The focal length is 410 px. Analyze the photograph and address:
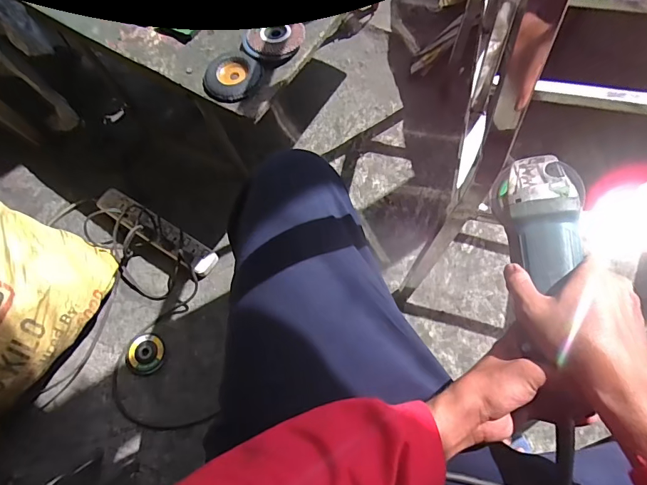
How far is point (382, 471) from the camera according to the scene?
29.0 centimetres

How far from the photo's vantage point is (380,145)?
1.071 metres

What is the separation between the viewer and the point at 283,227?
0.390 meters

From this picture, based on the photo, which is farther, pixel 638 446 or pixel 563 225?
pixel 563 225

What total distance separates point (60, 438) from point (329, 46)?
1.215 metres

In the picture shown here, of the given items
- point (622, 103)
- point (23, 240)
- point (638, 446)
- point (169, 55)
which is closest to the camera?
point (638, 446)

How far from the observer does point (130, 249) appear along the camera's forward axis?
96.2 centimetres

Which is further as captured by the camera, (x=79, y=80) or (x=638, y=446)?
(x=79, y=80)

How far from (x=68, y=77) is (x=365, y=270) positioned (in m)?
1.063

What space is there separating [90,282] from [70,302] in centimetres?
5.8

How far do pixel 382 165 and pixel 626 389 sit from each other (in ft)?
2.700

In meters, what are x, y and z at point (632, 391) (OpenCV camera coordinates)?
(0.217, 0.104, 0.286)

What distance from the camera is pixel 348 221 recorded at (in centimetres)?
41.3

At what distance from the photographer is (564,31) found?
0.999 metres

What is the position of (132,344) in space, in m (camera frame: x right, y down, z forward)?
(-0.424, 0.225, 0.904)

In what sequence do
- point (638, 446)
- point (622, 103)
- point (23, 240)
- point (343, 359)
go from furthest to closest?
point (23, 240), point (622, 103), point (343, 359), point (638, 446)

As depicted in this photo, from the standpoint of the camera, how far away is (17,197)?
3.428 feet

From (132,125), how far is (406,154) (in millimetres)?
751

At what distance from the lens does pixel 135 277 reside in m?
0.963

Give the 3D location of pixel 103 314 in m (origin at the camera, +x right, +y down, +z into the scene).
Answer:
(-0.512, 0.167, 0.950)

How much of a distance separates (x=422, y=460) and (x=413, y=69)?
3.497 ft

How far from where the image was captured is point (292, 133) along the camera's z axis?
110.1 cm

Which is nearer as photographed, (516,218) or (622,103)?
(516,218)
